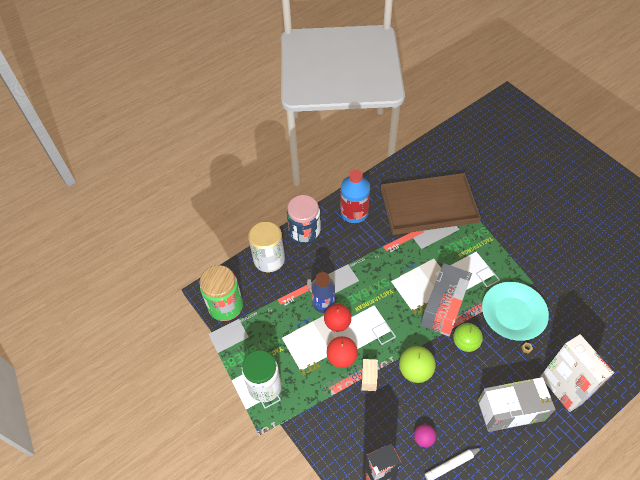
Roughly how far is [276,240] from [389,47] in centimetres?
126.0

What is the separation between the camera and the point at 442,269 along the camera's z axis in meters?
1.36

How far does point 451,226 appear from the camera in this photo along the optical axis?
150.6cm

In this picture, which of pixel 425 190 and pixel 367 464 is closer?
pixel 367 464

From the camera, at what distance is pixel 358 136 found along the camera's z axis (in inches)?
106.75

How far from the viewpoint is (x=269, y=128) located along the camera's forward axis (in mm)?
2750

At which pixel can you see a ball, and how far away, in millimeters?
(425, 435), 1198 millimeters

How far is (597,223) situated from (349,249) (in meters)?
0.60

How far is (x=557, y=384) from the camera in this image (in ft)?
4.10

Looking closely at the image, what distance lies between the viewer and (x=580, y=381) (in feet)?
3.83

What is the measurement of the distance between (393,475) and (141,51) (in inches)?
101.24

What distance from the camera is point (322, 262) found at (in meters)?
1.46

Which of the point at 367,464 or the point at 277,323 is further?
the point at 277,323

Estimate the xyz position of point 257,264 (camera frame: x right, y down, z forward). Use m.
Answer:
(-0.144, 0.056, 1.434)

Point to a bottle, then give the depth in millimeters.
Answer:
(355,197), 1434 millimeters

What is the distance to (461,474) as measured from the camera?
1198 mm

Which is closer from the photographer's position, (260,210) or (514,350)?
(514,350)

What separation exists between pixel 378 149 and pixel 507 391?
161.7cm

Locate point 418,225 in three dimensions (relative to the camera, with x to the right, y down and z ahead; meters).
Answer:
(0.238, -0.035, 1.507)
